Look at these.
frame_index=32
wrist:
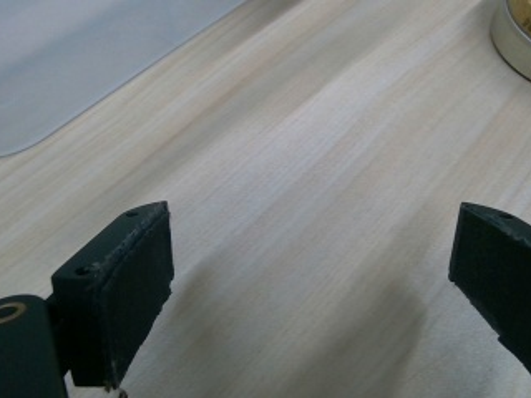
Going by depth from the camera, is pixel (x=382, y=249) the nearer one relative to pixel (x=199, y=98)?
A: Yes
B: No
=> A
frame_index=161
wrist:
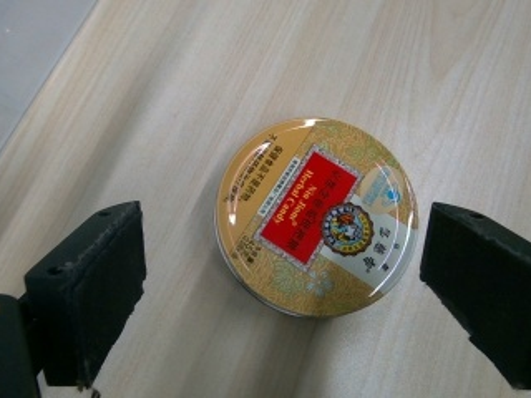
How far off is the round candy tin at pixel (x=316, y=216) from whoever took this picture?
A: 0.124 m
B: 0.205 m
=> A
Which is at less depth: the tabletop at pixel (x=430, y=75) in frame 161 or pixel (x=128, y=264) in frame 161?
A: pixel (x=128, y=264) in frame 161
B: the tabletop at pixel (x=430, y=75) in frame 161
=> A
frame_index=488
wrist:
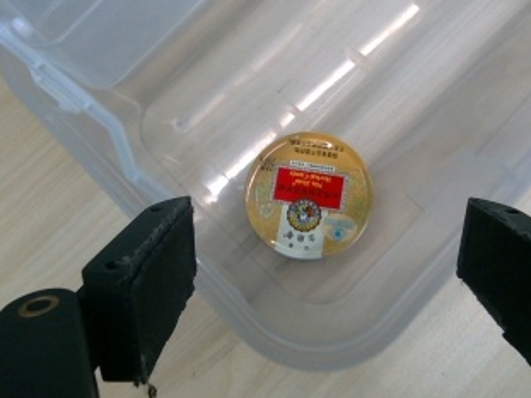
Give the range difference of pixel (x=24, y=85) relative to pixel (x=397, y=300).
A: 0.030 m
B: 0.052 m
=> B
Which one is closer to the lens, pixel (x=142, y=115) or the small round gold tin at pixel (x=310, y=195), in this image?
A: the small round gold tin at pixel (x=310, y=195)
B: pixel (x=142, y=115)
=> A
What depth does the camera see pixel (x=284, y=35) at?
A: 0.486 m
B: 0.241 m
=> B
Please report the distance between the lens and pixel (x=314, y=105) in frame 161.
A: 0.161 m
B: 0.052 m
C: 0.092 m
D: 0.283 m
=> A
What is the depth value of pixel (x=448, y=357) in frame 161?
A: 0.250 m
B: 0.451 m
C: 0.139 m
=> C
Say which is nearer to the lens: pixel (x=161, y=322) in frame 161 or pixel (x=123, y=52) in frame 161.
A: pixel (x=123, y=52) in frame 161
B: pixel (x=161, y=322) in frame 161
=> B
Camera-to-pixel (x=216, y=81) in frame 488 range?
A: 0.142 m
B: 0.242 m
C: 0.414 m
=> B
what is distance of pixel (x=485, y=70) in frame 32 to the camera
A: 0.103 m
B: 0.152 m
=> B
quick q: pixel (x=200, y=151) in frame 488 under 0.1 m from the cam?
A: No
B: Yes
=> A
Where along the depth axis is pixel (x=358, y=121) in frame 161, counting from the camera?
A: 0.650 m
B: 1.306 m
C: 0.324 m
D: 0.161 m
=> D
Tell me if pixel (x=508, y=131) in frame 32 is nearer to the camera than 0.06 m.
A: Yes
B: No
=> B
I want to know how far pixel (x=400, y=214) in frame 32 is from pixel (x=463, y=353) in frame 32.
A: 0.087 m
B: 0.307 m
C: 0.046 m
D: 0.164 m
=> C
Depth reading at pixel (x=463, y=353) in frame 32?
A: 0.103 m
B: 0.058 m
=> A
